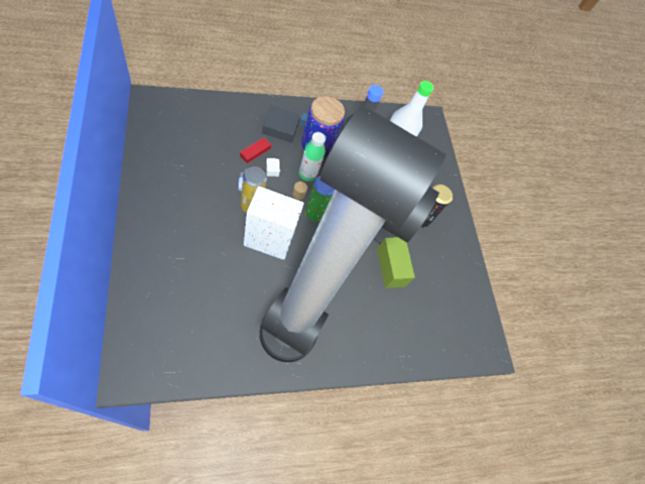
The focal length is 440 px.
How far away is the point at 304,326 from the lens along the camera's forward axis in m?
0.791

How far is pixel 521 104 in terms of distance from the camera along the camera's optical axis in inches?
99.08

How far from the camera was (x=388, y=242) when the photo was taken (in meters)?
1.036

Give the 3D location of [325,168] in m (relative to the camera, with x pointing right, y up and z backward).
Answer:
(0.003, 0.076, -0.455)

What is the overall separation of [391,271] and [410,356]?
196mm

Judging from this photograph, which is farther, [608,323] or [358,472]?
[608,323]

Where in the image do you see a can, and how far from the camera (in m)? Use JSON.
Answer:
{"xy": [318, 200], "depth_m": 1.002}

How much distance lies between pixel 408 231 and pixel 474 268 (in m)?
0.549

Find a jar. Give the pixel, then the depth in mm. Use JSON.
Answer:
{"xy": [324, 122], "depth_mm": 1057}

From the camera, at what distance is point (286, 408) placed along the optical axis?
155.4 centimetres

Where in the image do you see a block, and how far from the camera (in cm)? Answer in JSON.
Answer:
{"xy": [255, 150], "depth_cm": 112.9}

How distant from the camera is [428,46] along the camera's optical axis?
2.569 meters

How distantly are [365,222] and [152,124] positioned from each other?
2.722 ft

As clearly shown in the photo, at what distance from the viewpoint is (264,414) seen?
1531 mm

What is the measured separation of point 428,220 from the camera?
1.111 m

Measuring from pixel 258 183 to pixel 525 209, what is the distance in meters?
1.685

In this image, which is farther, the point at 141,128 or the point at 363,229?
the point at 141,128

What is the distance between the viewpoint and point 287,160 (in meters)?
1.157

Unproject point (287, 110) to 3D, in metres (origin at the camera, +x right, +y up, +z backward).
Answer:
(-0.094, 0.357, -1.187)
